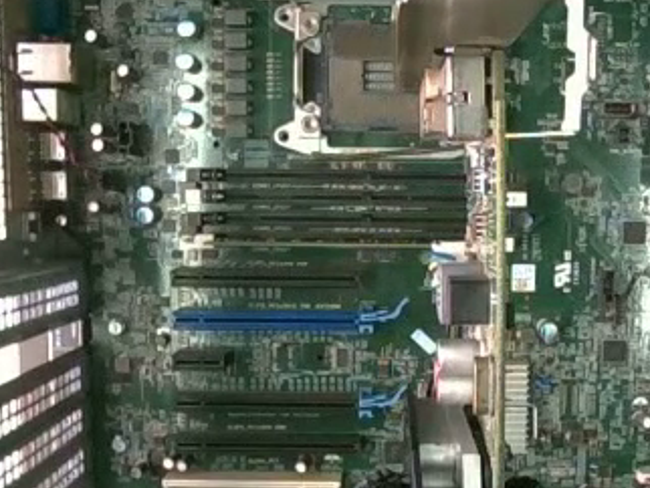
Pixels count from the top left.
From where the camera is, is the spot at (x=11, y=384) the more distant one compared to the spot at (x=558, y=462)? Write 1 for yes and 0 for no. 0
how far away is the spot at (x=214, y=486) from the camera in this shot 38.7cm
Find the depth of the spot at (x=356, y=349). 38.7cm
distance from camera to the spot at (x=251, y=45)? 38.1cm
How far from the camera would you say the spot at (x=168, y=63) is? 38.7cm
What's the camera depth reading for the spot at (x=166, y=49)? 38.7cm
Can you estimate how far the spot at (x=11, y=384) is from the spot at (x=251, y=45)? 18.2cm
